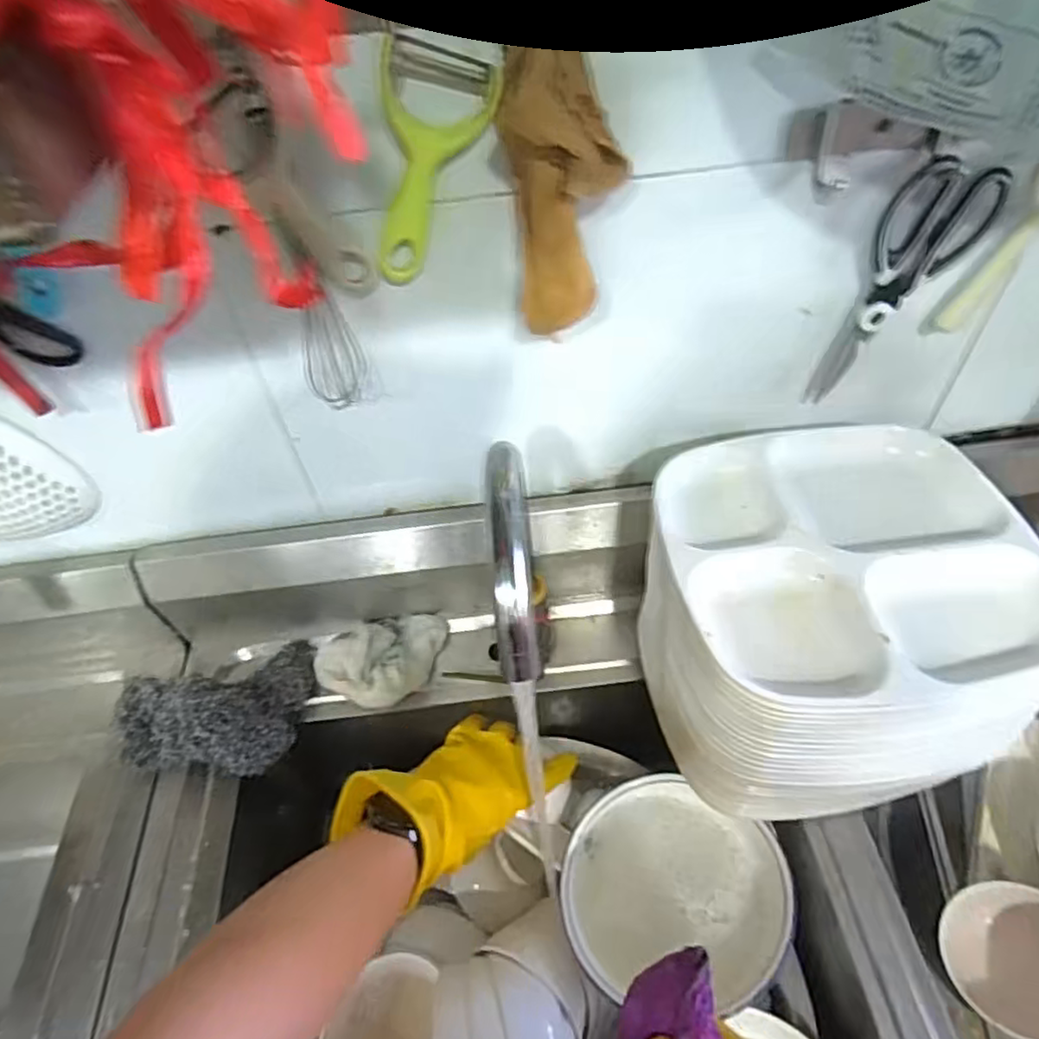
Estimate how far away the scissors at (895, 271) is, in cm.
49.5
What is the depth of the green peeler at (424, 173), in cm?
40.3
